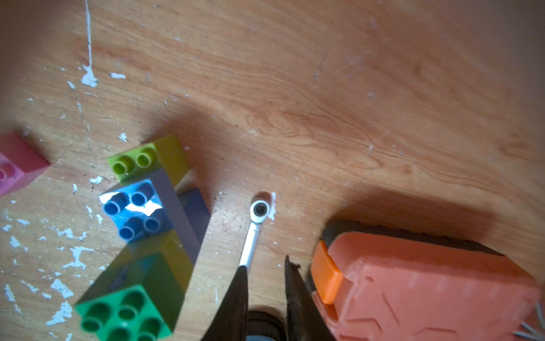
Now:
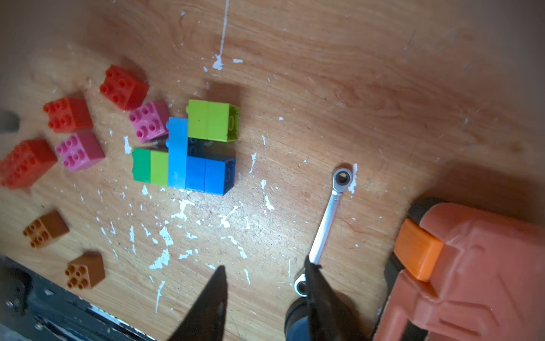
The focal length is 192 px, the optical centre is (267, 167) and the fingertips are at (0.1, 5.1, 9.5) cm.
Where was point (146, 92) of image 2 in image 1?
out of view
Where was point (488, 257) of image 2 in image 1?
[376, 285]
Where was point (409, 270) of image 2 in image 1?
[319, 293]
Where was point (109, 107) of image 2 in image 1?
out of view
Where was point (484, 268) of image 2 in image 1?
[373, 293]
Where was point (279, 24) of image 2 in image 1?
[168, 30]
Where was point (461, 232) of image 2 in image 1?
[356, 268]
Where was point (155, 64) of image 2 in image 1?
out of view
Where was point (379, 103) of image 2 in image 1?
[293, 131]
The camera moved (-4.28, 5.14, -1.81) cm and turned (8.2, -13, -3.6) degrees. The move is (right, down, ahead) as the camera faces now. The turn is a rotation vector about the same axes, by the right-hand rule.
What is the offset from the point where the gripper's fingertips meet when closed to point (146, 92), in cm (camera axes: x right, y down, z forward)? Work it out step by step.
Match in image 1: out of view, so can't triangulate
Depth ~ 20.8 cm
Right of the camera ~ -13.1 cm
Down from the camera ~ -7.6 cm
Offset = (right, down, depth) - fingertips = (-13.1, -7.6, 20.8) - (0.1, 5.1, 9.5) = (-13.2, -12.7, 11.3) cm
Between the fingers? no
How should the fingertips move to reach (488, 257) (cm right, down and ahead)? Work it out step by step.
Match in image 1: (376, 285)
Lens distortion: small
Corrected for the turn = (376, 285) rotated by (-8.2, 13, 3.6) degrees = (452, 367)
Shift in y = 367 - 257 = 110 px
Pixels from centre = 367 - 167 = 200 px
Depth = (focal length * move down - pixels from centre * move ahead) / shift = (192 * 5.14 - 200 * (-1.81)) / 110 = (986.88 - (-362)) / 110 = 1348.88 / 110 = 12.3 cm
Right of the camera ~ 14.3 cm
Down from the camera ~ 5.4 cm
Offset = (right, down, depth) - fingertips = (14.3, 5.4, 12.3) - (0.1, 5.1, 9.5) = (14.2, 0.3, 2.8) cm
Between the fingers? no
